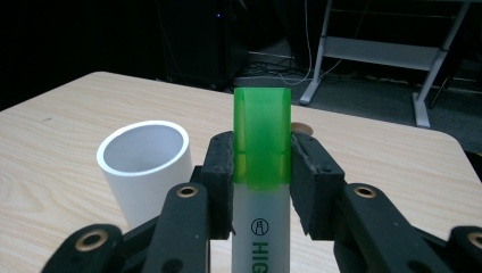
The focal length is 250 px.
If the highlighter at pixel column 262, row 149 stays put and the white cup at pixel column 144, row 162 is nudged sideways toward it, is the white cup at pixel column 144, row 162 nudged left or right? right
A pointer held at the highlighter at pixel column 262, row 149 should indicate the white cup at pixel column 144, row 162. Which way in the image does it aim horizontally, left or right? left
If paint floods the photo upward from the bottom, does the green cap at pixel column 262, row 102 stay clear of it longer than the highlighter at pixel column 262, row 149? yes
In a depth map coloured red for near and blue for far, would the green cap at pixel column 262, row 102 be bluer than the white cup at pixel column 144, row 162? no
